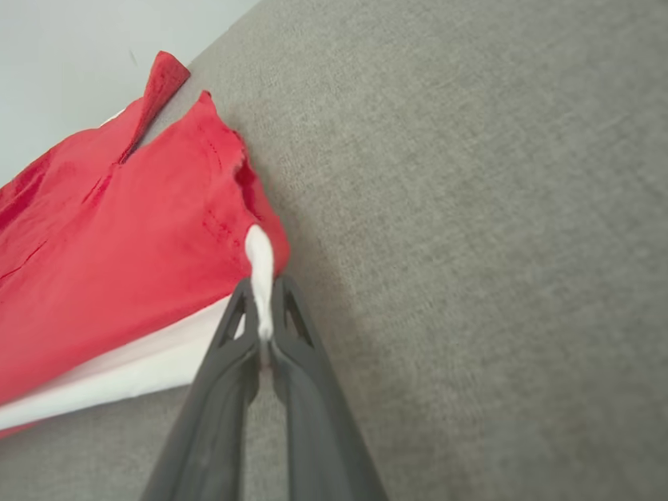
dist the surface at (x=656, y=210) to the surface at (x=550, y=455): 6.4 cm.
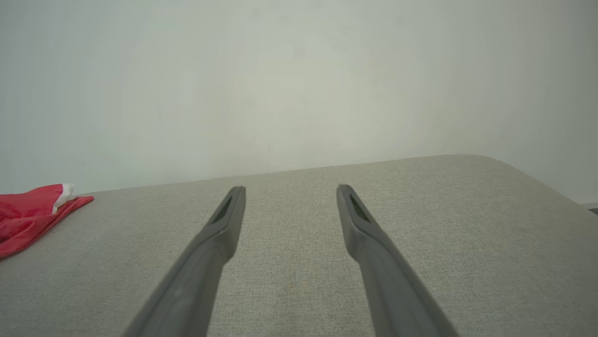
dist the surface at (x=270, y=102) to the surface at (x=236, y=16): 19.2 cm.
